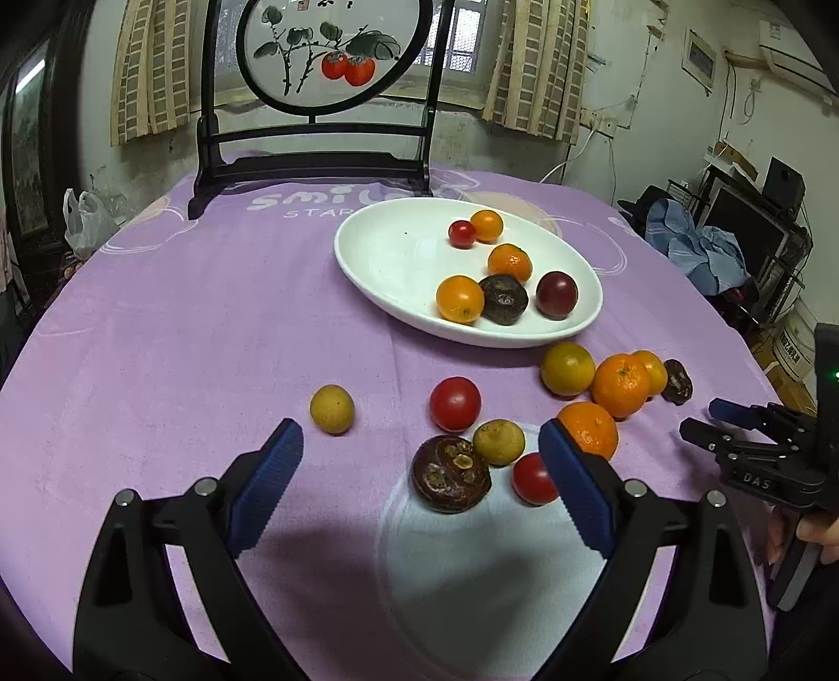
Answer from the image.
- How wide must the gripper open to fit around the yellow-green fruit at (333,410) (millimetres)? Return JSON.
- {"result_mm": 26}
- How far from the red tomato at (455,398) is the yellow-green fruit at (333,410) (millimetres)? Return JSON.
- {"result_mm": 66}
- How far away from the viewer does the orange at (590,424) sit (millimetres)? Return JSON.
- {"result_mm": 158}
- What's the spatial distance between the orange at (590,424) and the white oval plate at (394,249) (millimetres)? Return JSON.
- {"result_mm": 245}
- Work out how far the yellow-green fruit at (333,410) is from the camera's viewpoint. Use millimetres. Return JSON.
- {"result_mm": 161}
